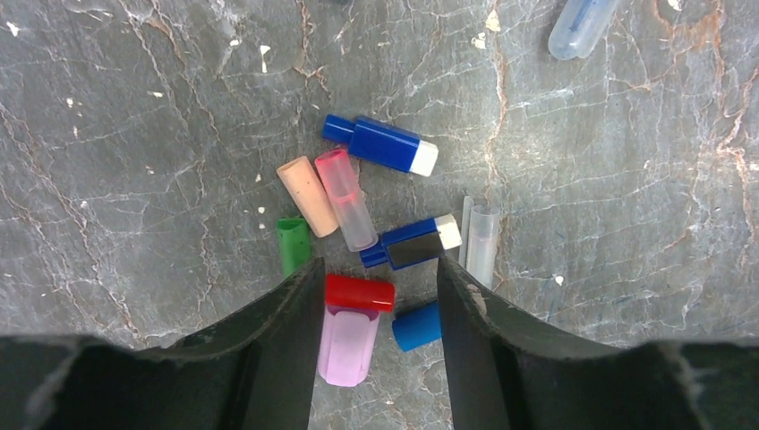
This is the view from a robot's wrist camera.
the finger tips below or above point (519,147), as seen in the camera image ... Below
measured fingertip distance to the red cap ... 0.020 m
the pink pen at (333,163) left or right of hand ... Left
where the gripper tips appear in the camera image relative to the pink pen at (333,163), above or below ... Below
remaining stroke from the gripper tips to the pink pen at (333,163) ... 0.024 m
